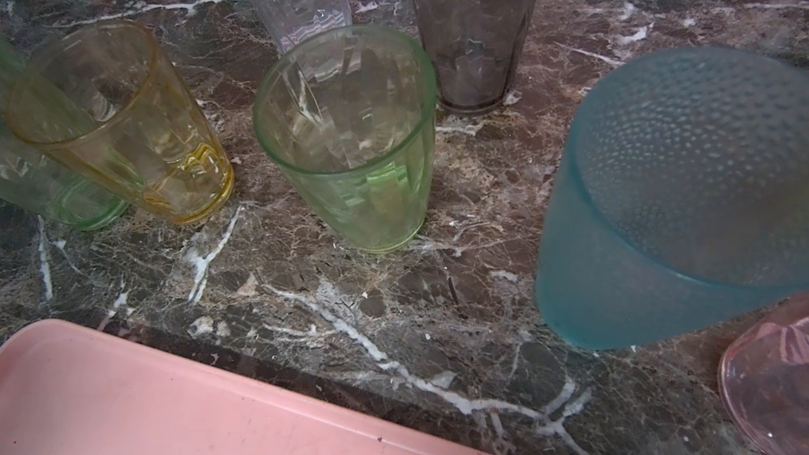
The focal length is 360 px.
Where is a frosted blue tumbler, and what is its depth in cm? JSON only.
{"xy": [735, 182], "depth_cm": 13.7}
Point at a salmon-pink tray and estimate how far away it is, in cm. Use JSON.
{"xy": [102, 443], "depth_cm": 21.1}
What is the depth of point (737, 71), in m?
0.117
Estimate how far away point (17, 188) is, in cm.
22.2
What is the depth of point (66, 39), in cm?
20.4
